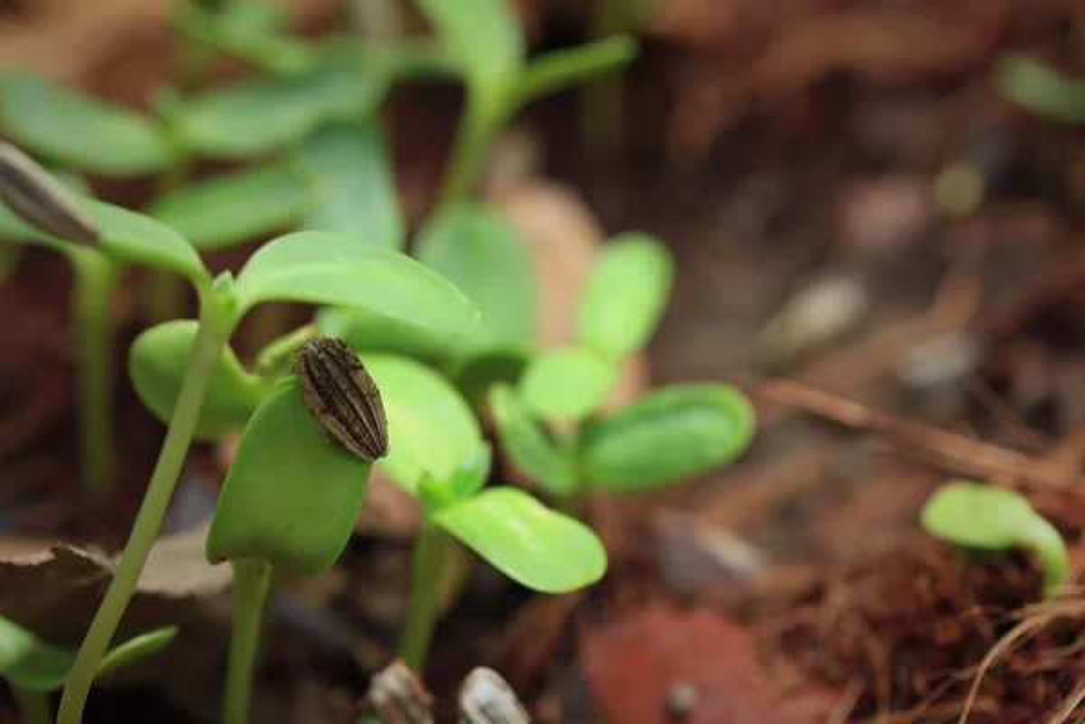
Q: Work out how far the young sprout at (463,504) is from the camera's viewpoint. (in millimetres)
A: The camera's distance to the young sprout at (463,504) comes out to 161 mm.
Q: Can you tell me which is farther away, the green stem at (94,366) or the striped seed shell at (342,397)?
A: Between the green stem at (94,366) and the striped seed shell at (342,397), the object deeper in the scene is the green stem.
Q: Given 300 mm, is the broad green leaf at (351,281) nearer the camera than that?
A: Yes
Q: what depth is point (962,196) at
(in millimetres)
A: Point (962,196) appears at a camera distance of 278 mm.
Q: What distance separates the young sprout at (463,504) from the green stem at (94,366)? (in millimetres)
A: The Euclidean distance from the young sprout at (463,504) to the green stem at (94,366) measures 70 mm.
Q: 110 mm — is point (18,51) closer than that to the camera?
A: No
